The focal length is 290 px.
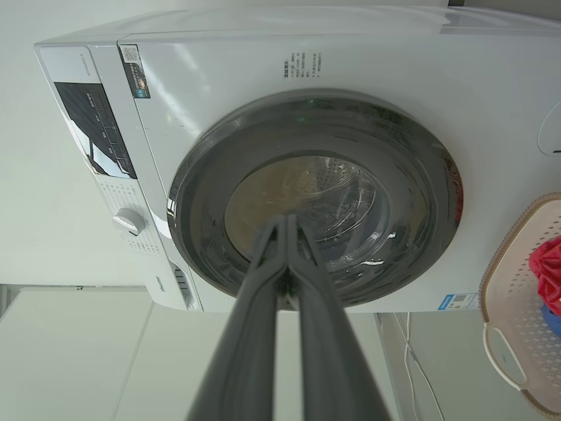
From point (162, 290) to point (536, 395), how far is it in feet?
2.365

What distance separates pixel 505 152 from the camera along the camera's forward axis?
1.420 ft

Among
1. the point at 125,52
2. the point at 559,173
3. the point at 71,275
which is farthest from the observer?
the point at 71,275

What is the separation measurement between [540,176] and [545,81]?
168 millimetres

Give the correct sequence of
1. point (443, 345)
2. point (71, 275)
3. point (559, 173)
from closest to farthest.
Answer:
point (559, 173)
point (443, 345)
point (71, 275)

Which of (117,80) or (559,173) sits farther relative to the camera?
(559,173)

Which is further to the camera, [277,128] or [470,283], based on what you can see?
[470,283]

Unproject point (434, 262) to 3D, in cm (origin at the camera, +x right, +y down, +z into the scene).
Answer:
(28.9, 9.7, 53.8)

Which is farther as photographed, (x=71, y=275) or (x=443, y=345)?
(x=71, y=275)

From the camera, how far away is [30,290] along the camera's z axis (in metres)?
1.584

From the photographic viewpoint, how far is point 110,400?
1.163 meters

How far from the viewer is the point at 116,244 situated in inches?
53.71

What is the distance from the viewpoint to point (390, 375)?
1258 millimetres

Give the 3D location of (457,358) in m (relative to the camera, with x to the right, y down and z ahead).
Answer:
(0.556, 0.463, 0.887)

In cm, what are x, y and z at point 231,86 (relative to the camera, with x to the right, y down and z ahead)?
(-6.5, -16.2, 37.3)

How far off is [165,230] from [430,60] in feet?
1.646

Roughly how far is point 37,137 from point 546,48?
55.14 inches

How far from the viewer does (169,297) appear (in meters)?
0.682

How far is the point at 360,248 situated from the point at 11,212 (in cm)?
151.0

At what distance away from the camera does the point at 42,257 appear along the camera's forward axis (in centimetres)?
144.0

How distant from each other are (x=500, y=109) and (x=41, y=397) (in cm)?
178.0

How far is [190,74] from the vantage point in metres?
0.365

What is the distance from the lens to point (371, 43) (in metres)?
0.340
